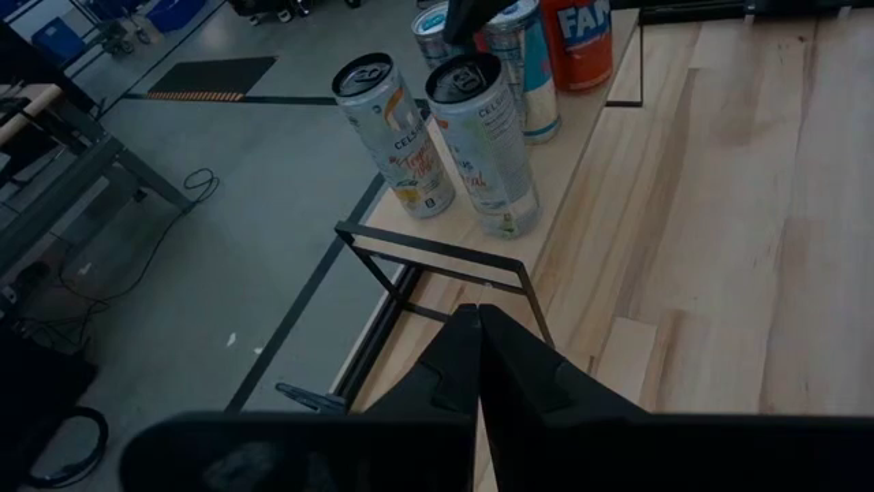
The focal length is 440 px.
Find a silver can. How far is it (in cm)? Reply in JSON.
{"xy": [374, 100], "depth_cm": 34.0}
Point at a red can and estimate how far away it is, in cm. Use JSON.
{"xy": [578, 26], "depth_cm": 41.3}
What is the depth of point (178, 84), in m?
3.68
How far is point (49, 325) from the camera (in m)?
2.08
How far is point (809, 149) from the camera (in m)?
0.51
